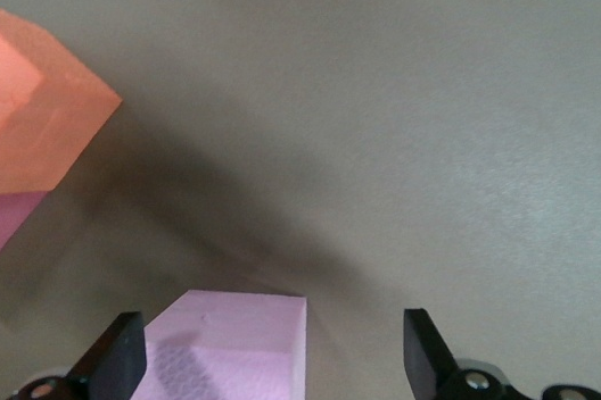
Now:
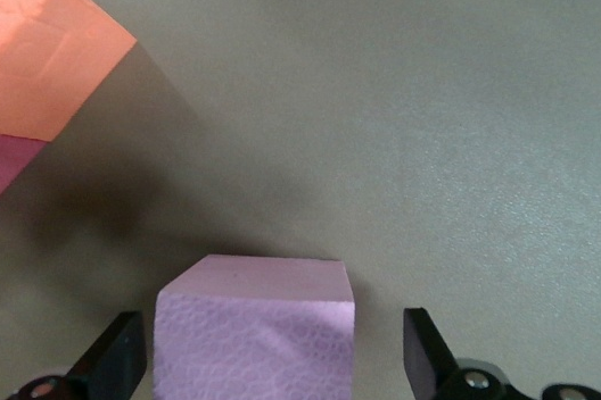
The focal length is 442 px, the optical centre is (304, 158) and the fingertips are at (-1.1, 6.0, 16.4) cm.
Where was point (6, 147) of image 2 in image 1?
[11, 202]
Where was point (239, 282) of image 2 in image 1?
[203, 326]
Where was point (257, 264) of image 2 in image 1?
[226, 302]
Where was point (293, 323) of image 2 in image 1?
[240, 369]
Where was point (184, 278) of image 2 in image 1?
[160, 321]
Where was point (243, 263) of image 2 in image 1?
[214, 301]
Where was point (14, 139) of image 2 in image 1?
[17, 195]
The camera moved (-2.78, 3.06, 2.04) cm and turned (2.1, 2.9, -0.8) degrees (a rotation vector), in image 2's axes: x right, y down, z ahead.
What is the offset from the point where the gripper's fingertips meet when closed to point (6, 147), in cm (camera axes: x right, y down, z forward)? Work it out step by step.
Match in image 1: (11, 202)
Lens distortion: small
With the camera's turn undone = (11, 202) rotated by (-2.1, -2.9, 0.8) degrees = (-24, 216)
Disparity in y = 216 - 147 = 69 px
Pixels from centre = 216 - 158 = 58 px
Depth = (focal length * move down - pixels from centre * move ahead) / disparity = (442 * 3.06 - 58 * 2.04) / 69 = (1352.52 - 118.32) / 69 = 1234.2 / 69 = 17.9 cm
Right of the camera: about -12.3 cm
Down from the camera: about -0.5 cm
From the fingertips = (right, down, depth) - fingertips = (-12.3, -0.5, 17.9) - (-1.1, 6.0, 16.4) = (-11.2, -6.5, 1.5) cm
Between the fingers? no
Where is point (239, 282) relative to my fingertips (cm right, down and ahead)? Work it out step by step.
Match in image 1: (203, 326)
Lens distortion: small
With the camera's turn undone = (203, 326) rotated by (-2.1, -2.9, 0.8) degrees = (175, 346)
Disparity in x = 175 - 239 = -64 px
Pixels from centre = 175 - 304 = -129 px
Depth = (focal length * move right - pixels from centre * move ahead) / disparity = (442 * (-2.78) - (-129) * 2.04) / (-64) = (-1228.76 - (-263.16)) / (-64) = -965.6 / (-64) = 15.1 cm
Right of the camera = (x - centre x) * depth / focal length = (239 - 304) * 15.1 / 442 = -2.2 cm
Down from the camera = (y - centre y) * depth / focal length = (282 - 158) * 15.1 / 442 = 4.2 cm
From the fingertips = (right, down, depth) - fingertips = (-2.2, 4.2, 15.1) - (-1.1, 6.0, 16.4) = (-1.1, -1.8, -1.3) cm
Between the fingers? no
